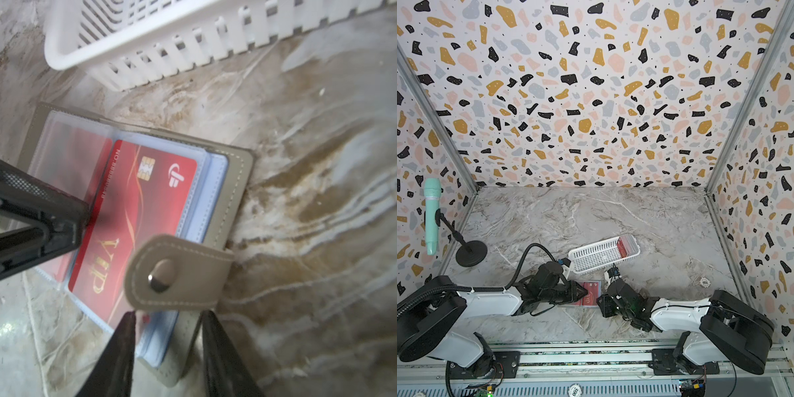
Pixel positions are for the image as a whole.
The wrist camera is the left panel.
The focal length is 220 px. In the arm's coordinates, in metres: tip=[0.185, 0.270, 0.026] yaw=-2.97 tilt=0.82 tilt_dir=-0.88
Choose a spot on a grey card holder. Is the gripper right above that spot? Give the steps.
Grey card holder: pixel (237, 192)
Where the gripper would land: (176, 321)
Offset right in the image ~ 0.029 m
Offset up in the image ~ 0.053 m
Image right, in the arm's axes = (cos(yaw), sin(yaw)) = (cos(-2.97), sin(-2.97)) = (-0.985, -0.171)
Image up, in the arm's axes = (-sin(yaw), cos(yaw)) = (0.171, -0.985)
Move = offset right * image right + offset up * image up = 0.029 * (-0.985, -0.171) + 0.053 * (0.171, -0.985) = (-0.020, -0.057) m
Goal = tip + move = (0.185, 0.270) + (-0.020, -0.057) = (0.165, 0.213) m
Distance to move = sqrt((-0.020)**2 + (-0.057)**2) = 0.060 m
Lined up (within 0.02 m)? 0.060 >= 0.02, so no
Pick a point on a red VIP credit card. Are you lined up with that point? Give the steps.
Red VIP credit card: pixel (130, 213)
Where the gripper would land: (176, 321)
Offset right in the image ~ -0.022 m
Offset up in the image ~ 0.047 m
Image right, in the arm's axes = (cos(yaw), sin(yaw)) = (cos(-2.97), sin(-2.97)) = (-0.985, -0.171)
Image up, in the arm's axes = (-sin(yaw), cos(yaw)) = (0.171, -0.985)
Move = offset right * image right + offset up * image up = -0.022 * (-0.985, -0.171) + 0.047 * (0.171, -0.985) = (0.030, -0.043) m
Goal = tip + move = (0.185, 0.270) + (0.030, -0.043) = (0.215, 0.227) m
Distance to move = sqrt(0.030**2 + (-0.043)**2) = 0.052 m
Lined up (within 0.02 m)? 0.052 >= 0.02, so no
